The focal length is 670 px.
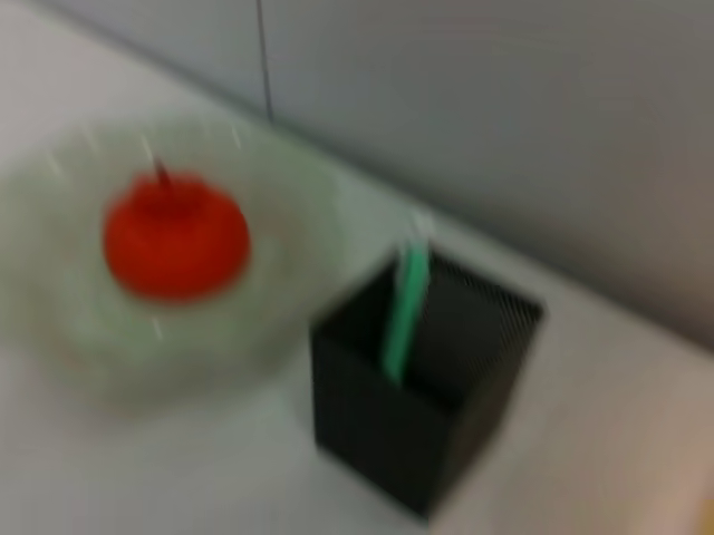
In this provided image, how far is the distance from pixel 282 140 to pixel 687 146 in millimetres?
242

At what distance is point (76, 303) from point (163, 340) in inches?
2.37

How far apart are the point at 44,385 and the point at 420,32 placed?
301 millimetres

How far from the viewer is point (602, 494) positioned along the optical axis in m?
0.341

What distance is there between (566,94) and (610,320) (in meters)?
0.140

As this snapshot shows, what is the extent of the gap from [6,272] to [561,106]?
0.328 m

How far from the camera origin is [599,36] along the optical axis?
348 mm

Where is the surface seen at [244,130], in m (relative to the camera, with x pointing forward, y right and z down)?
(0.465, -0.082, -0.095)

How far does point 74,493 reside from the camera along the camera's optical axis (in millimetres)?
336

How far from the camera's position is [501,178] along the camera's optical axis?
1.460ft

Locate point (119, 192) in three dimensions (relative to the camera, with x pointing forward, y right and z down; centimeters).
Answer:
(45.4, -16.3, -5.1)

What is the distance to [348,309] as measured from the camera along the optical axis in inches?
11.61

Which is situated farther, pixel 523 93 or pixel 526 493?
pixel 523 93

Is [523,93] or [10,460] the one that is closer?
[10,460]

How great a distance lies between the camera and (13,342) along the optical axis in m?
0.399

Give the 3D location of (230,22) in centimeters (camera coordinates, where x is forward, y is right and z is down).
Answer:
(53.2, -10.5, -19.3)

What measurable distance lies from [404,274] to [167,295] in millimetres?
169

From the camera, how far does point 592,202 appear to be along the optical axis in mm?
411

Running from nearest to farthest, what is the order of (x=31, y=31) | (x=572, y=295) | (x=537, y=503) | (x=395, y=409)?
(x=395, y=409)
(x=537, y=503)
(x=572, y=295)
(x=31, y=31)

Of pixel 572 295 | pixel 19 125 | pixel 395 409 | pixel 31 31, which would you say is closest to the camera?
pixel 395 409

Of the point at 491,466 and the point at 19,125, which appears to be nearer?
the point at 491,466

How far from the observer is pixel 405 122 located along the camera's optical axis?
470mm

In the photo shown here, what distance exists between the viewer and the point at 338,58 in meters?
0.477
